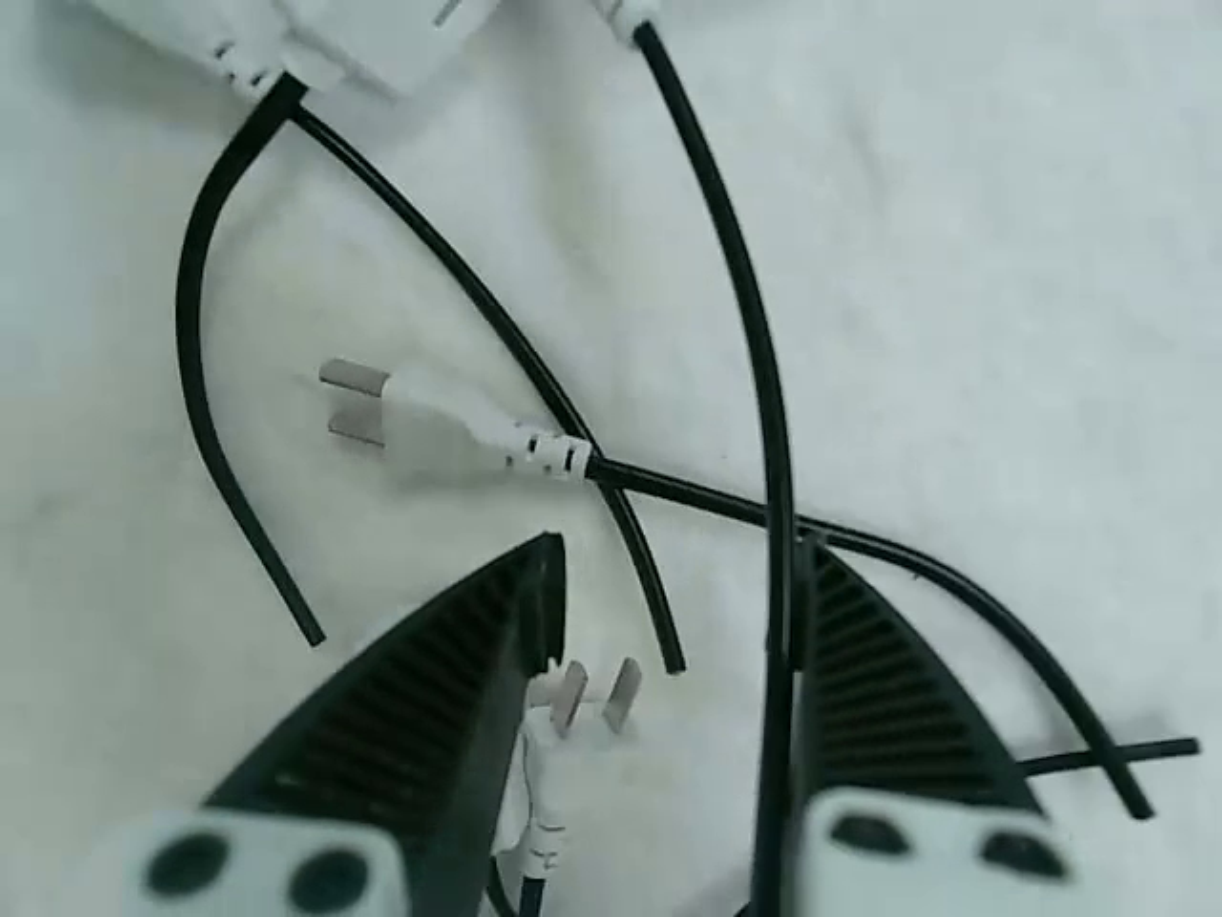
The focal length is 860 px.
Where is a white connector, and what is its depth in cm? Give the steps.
Location: (440, 430)
Endpoints: (431, 478), (466, 387)
Apparent size = √((466 - 431)² + (478 - 387)²) = 97 px
Physical size ≈ 2.1 cm
Depth = focal length × physical size / apparent size = 860 × 2.1 / 97 = 18.6 cm
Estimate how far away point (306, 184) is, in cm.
16.7
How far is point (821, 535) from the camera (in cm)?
16.7
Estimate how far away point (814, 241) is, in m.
0.16
